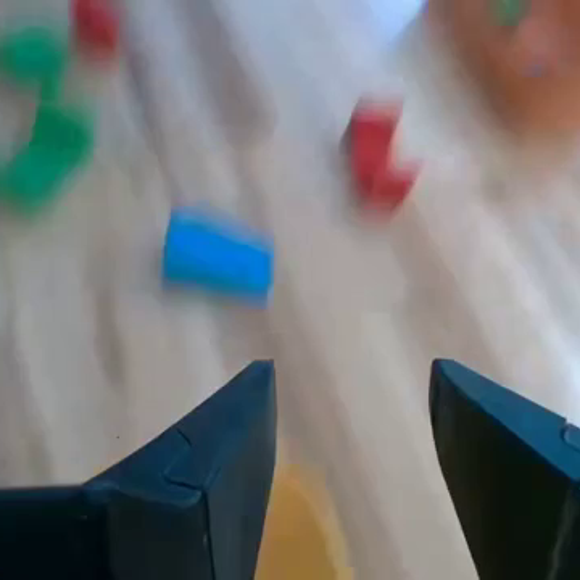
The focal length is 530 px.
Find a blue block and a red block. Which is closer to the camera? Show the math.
Blue block: pixel (219, 258), depth ≈ 28.7 cm
Red block: pixel (97, 24), depth ≈ 32.3 cm
Comparison: 28.7 < 32.3
Closer: blue block
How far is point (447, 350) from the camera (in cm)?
32.0
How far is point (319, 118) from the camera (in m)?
0.37
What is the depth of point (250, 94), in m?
0.36
